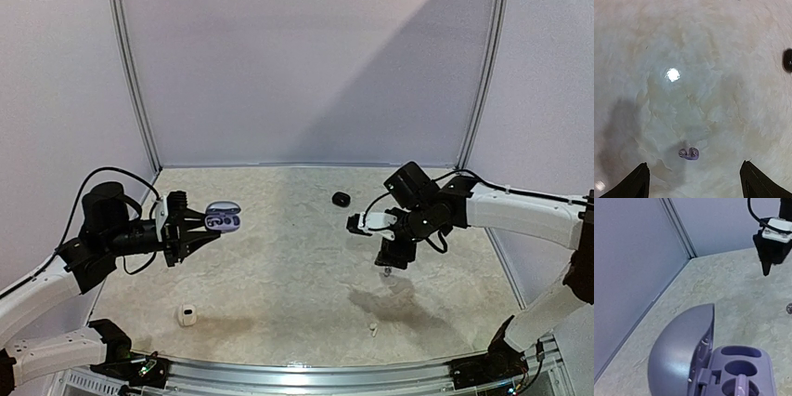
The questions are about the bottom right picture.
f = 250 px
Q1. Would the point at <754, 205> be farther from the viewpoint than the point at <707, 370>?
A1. Yes.

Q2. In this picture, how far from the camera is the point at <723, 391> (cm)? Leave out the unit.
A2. 8.4

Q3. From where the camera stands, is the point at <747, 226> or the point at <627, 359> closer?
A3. point at <627, 359>

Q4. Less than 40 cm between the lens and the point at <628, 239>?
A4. No.

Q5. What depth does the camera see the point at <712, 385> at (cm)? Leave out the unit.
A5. 8.5

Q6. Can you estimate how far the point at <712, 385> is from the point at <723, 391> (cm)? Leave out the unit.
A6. 0.5

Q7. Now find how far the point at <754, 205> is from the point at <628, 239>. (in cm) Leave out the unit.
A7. 43.7

